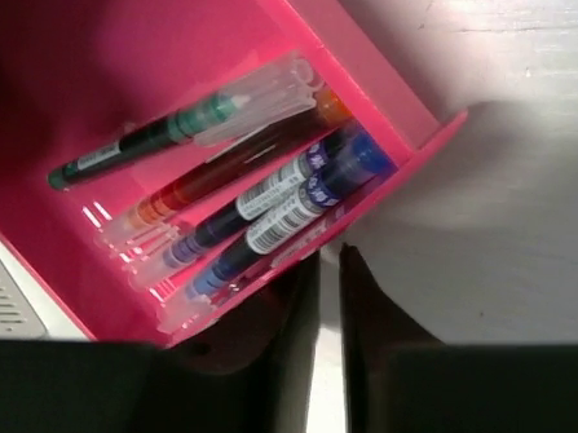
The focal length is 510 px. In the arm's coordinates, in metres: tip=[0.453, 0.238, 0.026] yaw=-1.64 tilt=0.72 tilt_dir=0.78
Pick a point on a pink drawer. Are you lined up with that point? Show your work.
Pink drawer: at (106, 3)
Going straight down, the gripper lands at: (340, 250)
Gap right in the picture ≈ -0.075 m
Gap up in the picture ≈ 0.068 m
Picture right, in the arm's axes = (cos(yaw), sin(yaw)) = (cos(-1.64), sin(-1.64)) = (-0.069, -0.998)
Picture up, in the arm's axes = (-sin(yaw), cos(yaw)) = (0.998, -0.069)
Move = gap right · picture right + gap up · picture up = -0.075 · (-0.069, -0.998) + 0.068 · (0.998, -0.069) = (0.073, 0.070) m
Target = tip + move = (0.453, 0.238) + (0.073, 0.070) = (0.526, 0.308) m
Length of the move = √(0.073² + 0.070²) = 0.101 m
Lined up (within 0.02 m)? 0.101 ≥ 0.02, so no
